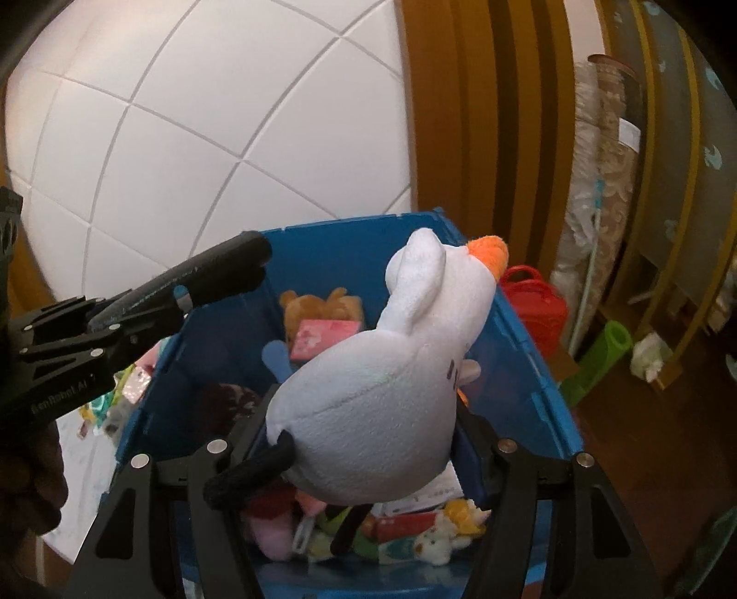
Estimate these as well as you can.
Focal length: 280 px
Find the real distance, not the image one, between the red bag seen at (534, 304) and the surface at (160, 147).
(a) 111.0 centimeters (b) 172.2 centimeters
(a)
Find the real distance, not the image one, between the white plush goose seen at (381, 369) and the blue bin seen at (543, 369).
(a) 20.8 centimeters (b) 10.1 centimeters
(a)
Find the real distance, not the image one, between the surface at (485, 485) and the surface at (540, 407).
(a) 10.3 centimeters (b) 17.9 centimeters (c) 6.0 centimeters
(b)
Find the real distance, not the image one, between the surface at (294, 115) and the surface at (176, 440).
(a) 35.3 centimeters (b) 72.1 centimeters
(b)
Find the real distance, not the image one, between the surface at (445, 176) and the surface at (338, 190).
(a) 28.9 centimeters (b) 19.8 centimeters
(a)
How far back from the lens is the blue bin seen at (543, 369)?
(a) 21.5 centimeters (b) 42.6 centimeters (c) 10.8 centimeters (d) 84.6 centimeters
(a)
How far off is the surface at (445, 176) from whoever took this picture?
(a) 37.0 centimeters (b) 62.1 centimeters (c) 175.3 centimeters (d) 104.4 centimeters
(b)
